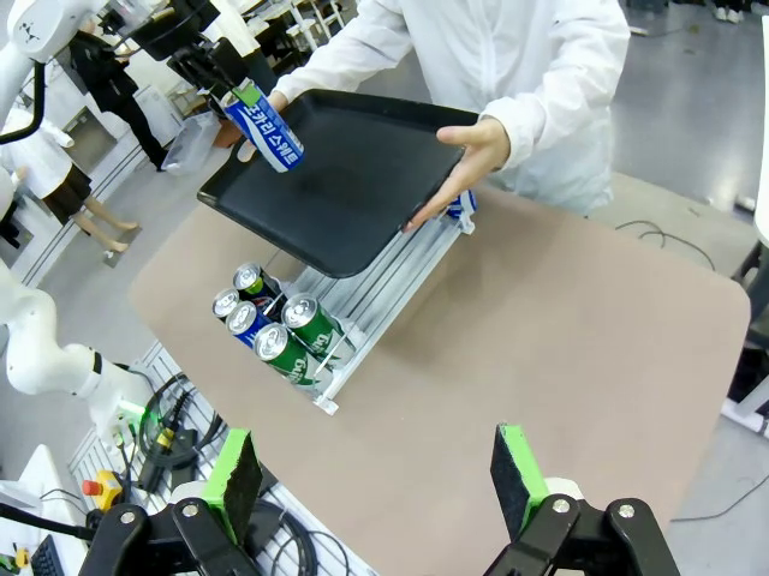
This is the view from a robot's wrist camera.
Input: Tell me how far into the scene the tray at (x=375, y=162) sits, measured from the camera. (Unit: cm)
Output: The z-distance from the camera to the tray at (x=375, y=162) is 59.0 cm.
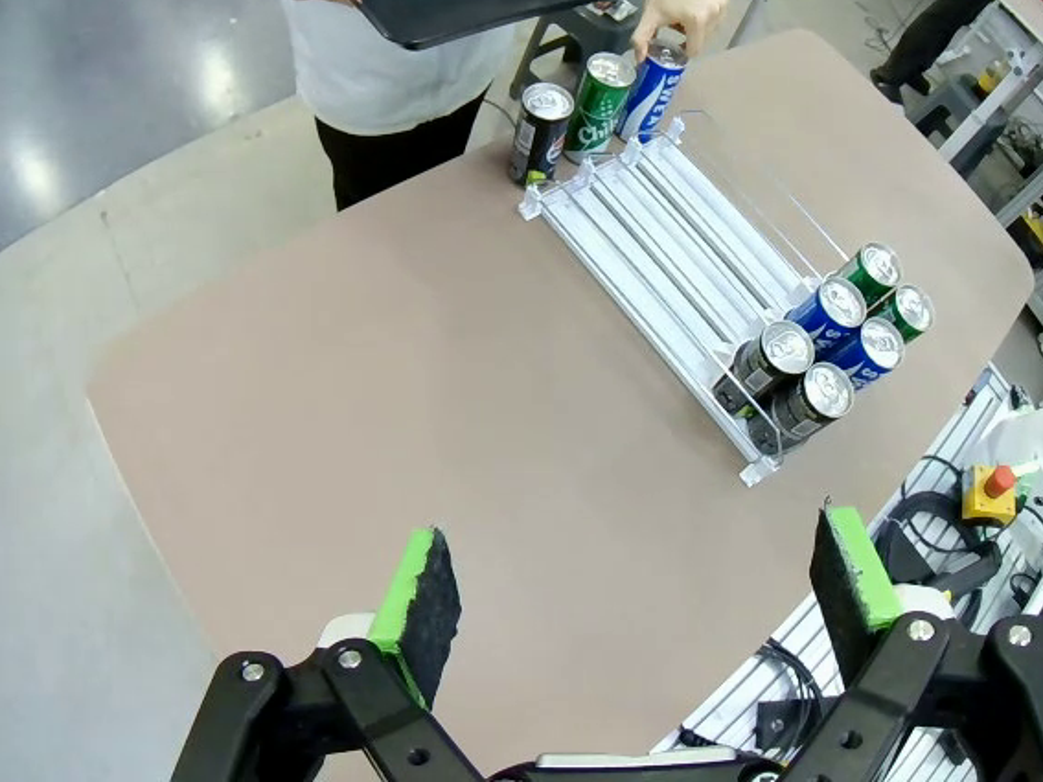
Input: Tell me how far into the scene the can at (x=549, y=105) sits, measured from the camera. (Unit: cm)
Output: The z-distance from the camera to the can at (x=549, y=105) is 63.4 cm.
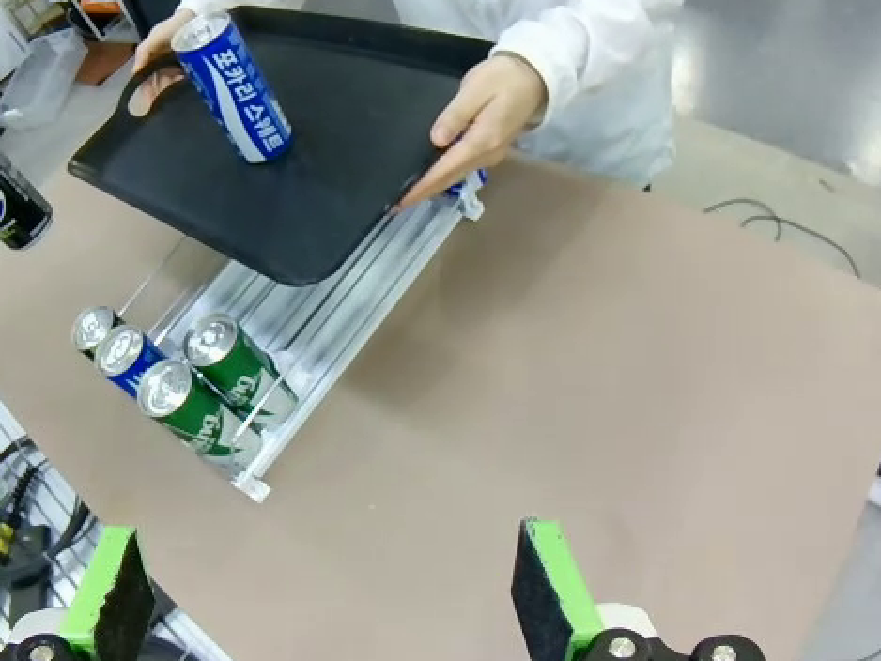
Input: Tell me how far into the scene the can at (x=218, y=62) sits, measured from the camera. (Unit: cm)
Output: The z-distance from the camera to the can at (x=218, y=62) is 51.7 cm.
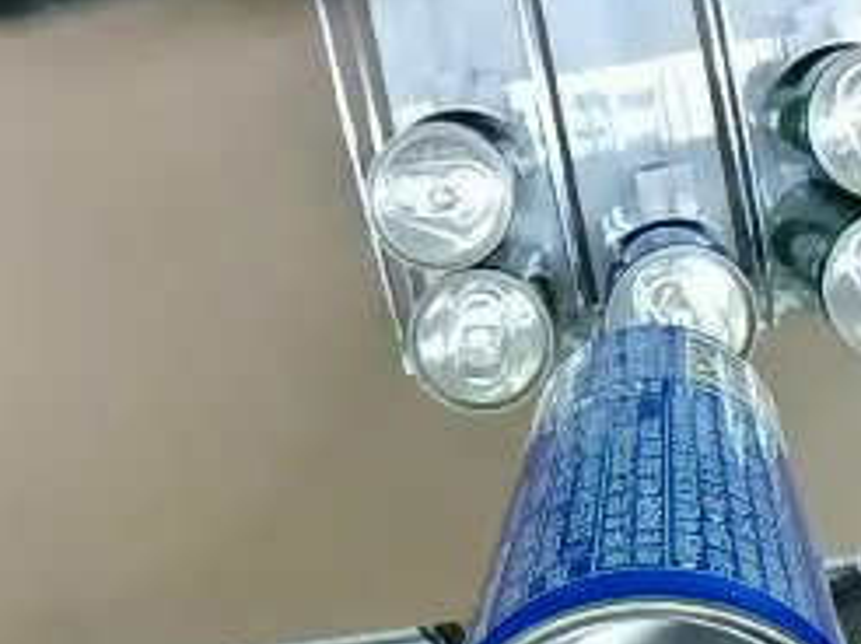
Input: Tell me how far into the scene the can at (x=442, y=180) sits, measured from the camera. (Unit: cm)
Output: The z-distance from the camera to the can at (x=442, y=180) is 43.1 cm.
